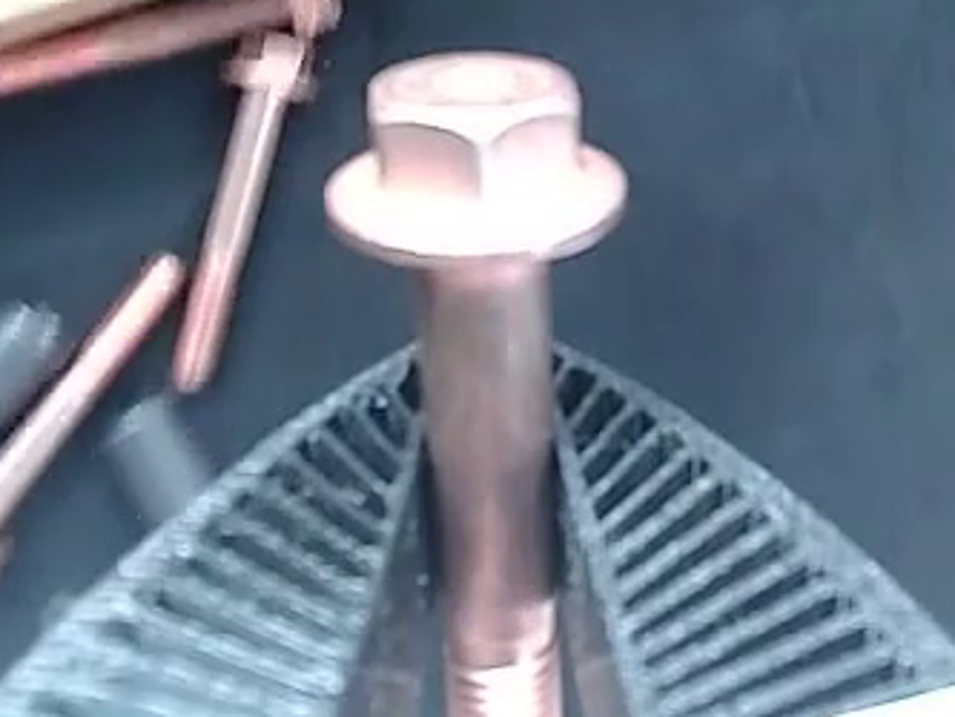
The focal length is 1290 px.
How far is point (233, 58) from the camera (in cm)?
28.5
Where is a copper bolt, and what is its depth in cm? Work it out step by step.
Position in the image: (273, 70)
Opposite edges: (217, 363), (277, 36)
Size in pixels = sqrt((277 - 217)**2 + (363 - 36)**2) = 332 px
Real size ~ 7.3 cm
Depth = focal length * real size / size in pixels = 1290 * 7.3 / 332 = 28.4 cm
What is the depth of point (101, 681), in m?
0.085
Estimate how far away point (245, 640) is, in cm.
9.1
